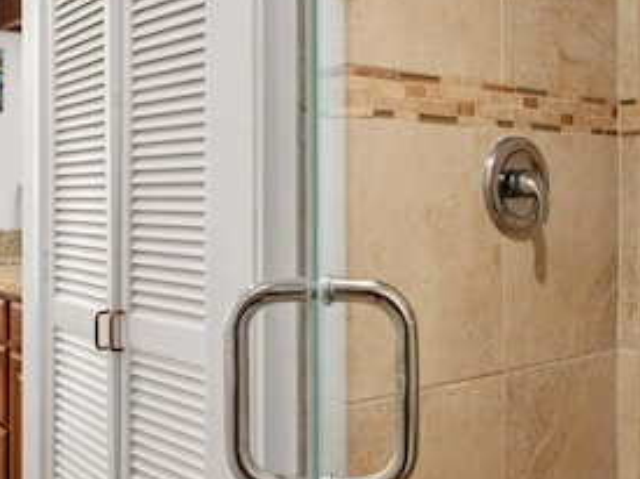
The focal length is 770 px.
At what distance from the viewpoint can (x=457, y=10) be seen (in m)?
1.06

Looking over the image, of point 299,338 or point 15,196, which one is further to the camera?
point 15,196

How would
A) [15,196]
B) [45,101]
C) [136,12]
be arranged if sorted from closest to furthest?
[136,12]
[45,101]
[15,196]

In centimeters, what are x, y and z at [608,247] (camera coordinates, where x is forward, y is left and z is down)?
(131, -49, 1)

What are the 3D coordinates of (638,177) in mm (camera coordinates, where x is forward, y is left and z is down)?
(1299, -539, -106)

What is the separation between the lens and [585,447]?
1284 millimetres

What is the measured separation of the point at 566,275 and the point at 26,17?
59.3 inches

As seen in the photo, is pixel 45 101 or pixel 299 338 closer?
pixel 299 338

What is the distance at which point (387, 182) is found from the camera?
101 centimetres

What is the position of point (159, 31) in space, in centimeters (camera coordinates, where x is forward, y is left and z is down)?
(147, 31, -41)

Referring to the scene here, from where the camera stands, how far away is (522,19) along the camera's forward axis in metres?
1.15

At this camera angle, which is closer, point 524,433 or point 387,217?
point 387,217

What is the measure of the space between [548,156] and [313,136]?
423 mm

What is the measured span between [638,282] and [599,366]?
157 mm

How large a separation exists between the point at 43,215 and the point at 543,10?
1.30m

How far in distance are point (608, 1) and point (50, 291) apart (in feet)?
4.66

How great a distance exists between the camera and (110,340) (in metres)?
1.60

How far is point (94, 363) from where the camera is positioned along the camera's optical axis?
1717 millimetres

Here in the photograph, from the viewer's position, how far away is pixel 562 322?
1.24 meters

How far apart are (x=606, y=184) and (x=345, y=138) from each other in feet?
1.82

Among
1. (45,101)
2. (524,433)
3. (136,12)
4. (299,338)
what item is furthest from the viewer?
(45,101)

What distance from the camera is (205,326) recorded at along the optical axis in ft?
4.14

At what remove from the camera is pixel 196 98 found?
4.48 feet
